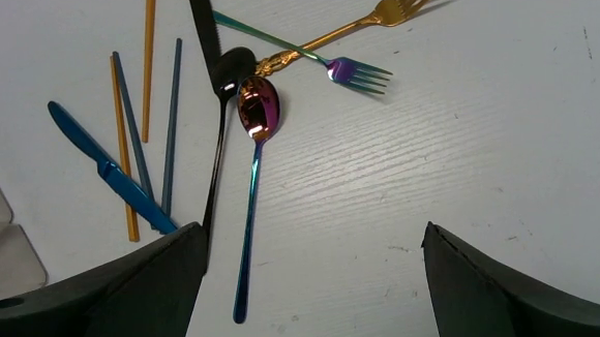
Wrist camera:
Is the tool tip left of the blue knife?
No.
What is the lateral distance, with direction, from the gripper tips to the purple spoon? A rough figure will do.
From here, 5 centimetres to the left.
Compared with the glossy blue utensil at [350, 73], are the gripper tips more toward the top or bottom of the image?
The gripper tips are nearer the bottom of the image than the glossy blue utensil at [350, 73].
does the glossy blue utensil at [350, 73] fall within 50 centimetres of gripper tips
Yes.
